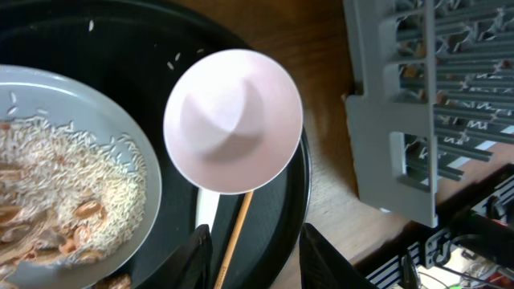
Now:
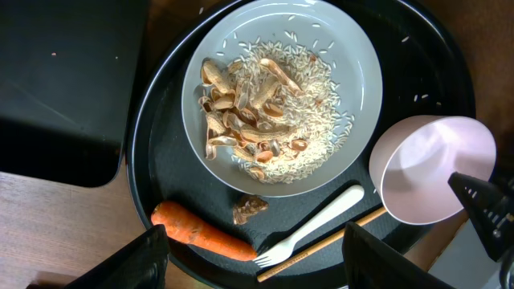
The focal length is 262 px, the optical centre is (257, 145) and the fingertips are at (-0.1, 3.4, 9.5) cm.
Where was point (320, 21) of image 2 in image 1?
out of view
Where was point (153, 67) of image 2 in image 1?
out of view
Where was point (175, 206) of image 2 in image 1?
out of view
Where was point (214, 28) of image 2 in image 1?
out of view
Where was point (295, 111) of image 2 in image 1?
[42, 190]
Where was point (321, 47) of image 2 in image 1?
[8, 107]
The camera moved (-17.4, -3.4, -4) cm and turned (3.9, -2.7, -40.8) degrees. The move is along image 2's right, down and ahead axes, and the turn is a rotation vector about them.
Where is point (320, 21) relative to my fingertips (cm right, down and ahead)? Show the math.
In image 1: out of view, so can't triangulate
Depth: about 22.6 cm
Right of the camera = (x - centre x) * depth / focal length = (320 - 257) * 22.6 / 262 = 5.4 cm
Down from the camera = (y - centre y) * depth / focal length = (21 - 145) * 22.6 / 262 = -10.7 cm
Offset = (right, down, depth) - fingertips = (5.4, -10.7, 22.6) - (-0.1, 3.4, 9.5) = (5.5, -14.1, 13.1) cm
Between the fingers? no
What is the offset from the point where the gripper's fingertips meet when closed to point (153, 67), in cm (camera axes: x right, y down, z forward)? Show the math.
In image 1: out of view, so can't triangulate
Depth: about 21.4 cm
Right of the camera: about -8.6 cm
Down from the camera: about -6.5 cm
Offset = (right, down, depth) - fingertips = (-8.6, -6.5, 21.4) - (-0.1, 3.4, 9.5) = (-8.5, -9.9, 11.9) cm
Between the fingers? no
